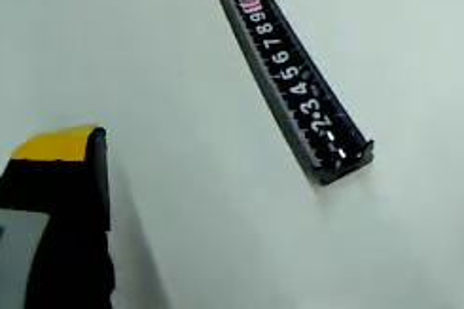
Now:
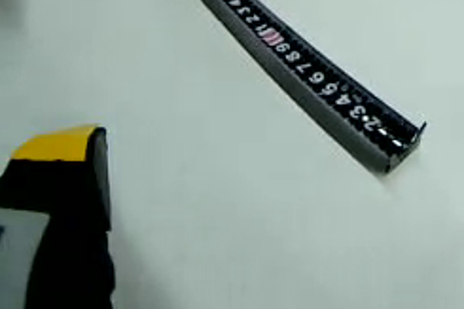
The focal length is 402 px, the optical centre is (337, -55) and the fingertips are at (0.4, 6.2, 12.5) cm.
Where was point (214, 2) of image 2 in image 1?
out of view
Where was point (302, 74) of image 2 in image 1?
[265, 51]
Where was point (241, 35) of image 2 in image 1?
out of view
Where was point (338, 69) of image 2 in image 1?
[305, 52]
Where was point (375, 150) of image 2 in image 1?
[313, 158]
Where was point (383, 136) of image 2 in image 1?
[329, 141]
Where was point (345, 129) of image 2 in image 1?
[289, 127]
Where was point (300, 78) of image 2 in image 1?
[261, 55]
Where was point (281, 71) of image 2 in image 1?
[247, 43]
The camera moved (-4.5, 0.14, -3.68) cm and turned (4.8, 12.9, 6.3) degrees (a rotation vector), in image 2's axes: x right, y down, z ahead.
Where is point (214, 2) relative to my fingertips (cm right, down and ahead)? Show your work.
Same point in image 1: out of view, so can't triangulate
Depth by eye ≈ 25.0 cm
Right of the camera ≈ -7.9 cm
Down from the camera ≈ 3.7 cm
From the fingertips = (right, down, depth) − fingertips = (-7.9, 3.7, 25.0) − (0.4, 6.2, 12.5) = (-8.3, -2.5, 12.5) cm
Between the fingers? no
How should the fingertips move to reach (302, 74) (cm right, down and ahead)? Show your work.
Same point in image 1: (265, 51)
Lens distortion: small
Without the rotation = (265, 51) rotated by (-4.8, -12.9, -6.3) degrees = (178, 110)
Parallax in x = 178 − 302 = -124 px
Pixels from centre = 178 − 337 = -159 px
Depth = (focal length × move right − pixels from centre × move ahead) ÷ parallax = (402 × (-4.5) − (-159) × (-3.68)) ÷ (-124) = (-1809 − 585.12) ÷ (-124) = -2394.12 ÷ (-124) = 19.3 cm
Right of the camera ≈ -1.8 cm
Down from the camera ≈ 6.5 cm
From the fingertips = (right, down, depth) − fingertips = (-1.8, 6.5, 19.3) − (0.4, 6.2, 12.5) = (-2.2, 0.3, 6.8) cm
Between the fingers? no
